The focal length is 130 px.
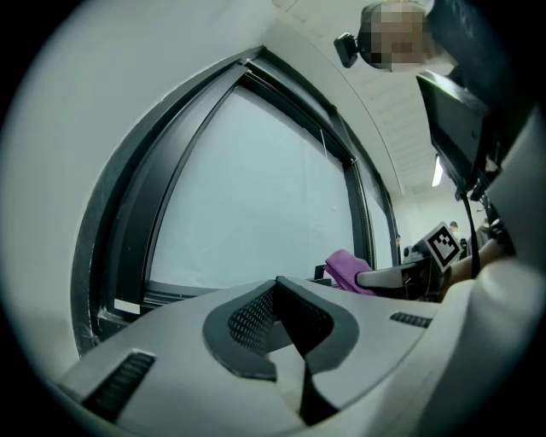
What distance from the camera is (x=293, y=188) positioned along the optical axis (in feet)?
1.256

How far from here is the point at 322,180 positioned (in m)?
0.497

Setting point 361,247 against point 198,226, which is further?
point 361,247

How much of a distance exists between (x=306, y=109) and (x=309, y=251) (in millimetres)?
572

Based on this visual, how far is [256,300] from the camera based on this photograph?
0.076 metres

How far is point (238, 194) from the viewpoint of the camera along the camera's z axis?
0.889 ft

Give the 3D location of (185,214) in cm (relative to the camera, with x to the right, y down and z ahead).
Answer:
(-15.3, -0.7, 19.6)

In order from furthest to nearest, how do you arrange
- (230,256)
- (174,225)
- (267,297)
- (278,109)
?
(278,109) → (230,256) → (174,225) → (267,297)

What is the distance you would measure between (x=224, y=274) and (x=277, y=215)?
0.183m

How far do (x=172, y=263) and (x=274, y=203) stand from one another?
0.822 feet

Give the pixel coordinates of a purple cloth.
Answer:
(348, 267)

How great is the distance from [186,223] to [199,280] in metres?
0.100

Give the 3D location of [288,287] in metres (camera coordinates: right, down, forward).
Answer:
(0.011, 0.051, 0.088)

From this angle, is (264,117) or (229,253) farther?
(264,117)

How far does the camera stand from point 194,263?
0.623ft

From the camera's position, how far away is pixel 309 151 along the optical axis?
19.18 inches

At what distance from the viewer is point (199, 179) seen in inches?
8.81

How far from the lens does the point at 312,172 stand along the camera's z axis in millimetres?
464
